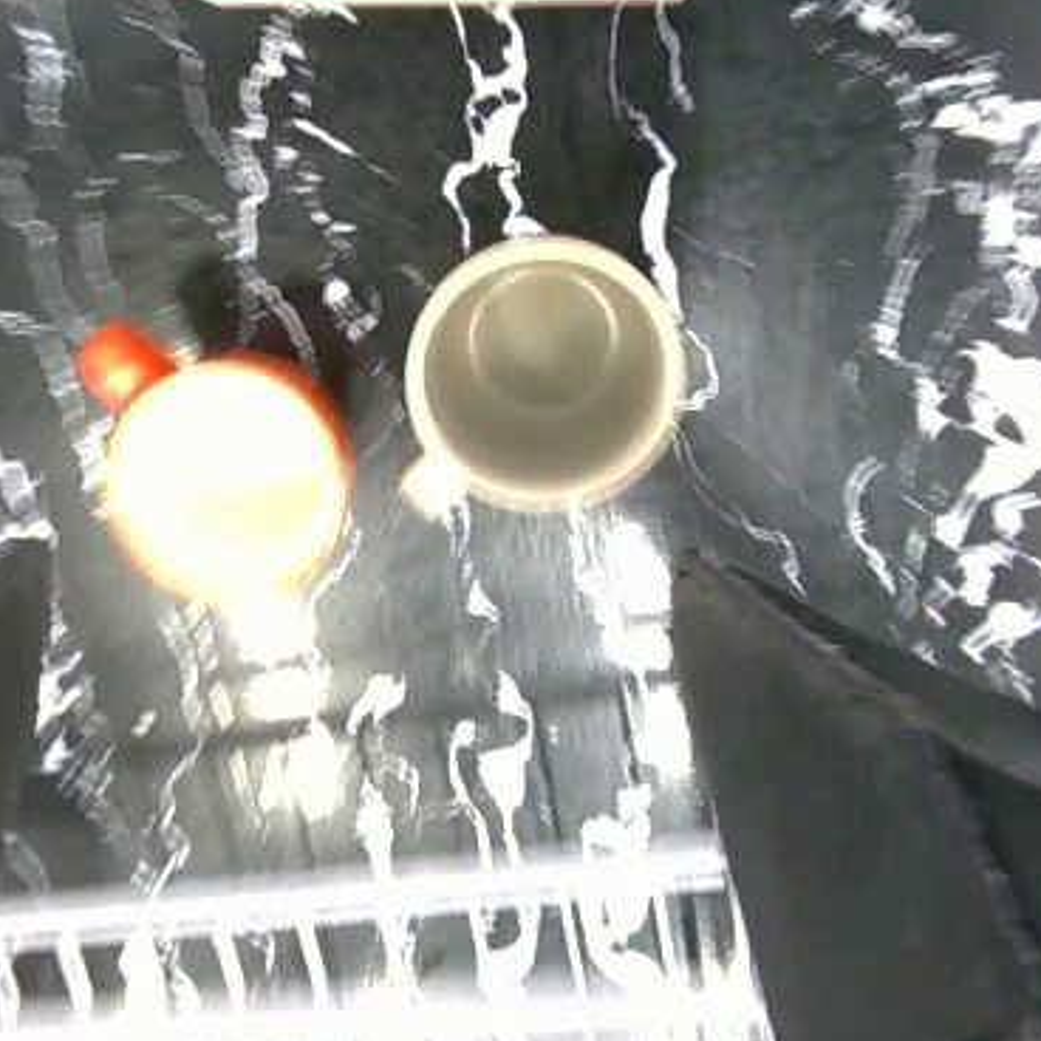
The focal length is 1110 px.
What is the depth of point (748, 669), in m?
0.119
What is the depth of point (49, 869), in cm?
39.9
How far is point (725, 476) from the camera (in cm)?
32.4
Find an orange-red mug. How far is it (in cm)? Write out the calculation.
Pixel: (227, 456)
Edges: (104, 475), (343, 428)
Size in the image = √((343 - 104)² + (475 - 428)²) = 244 px
Physical size ≈ 6.4 cm
Distance = focal length · physical size / size in the image = 1110 · 6.4 / 244 = 29.1 cm
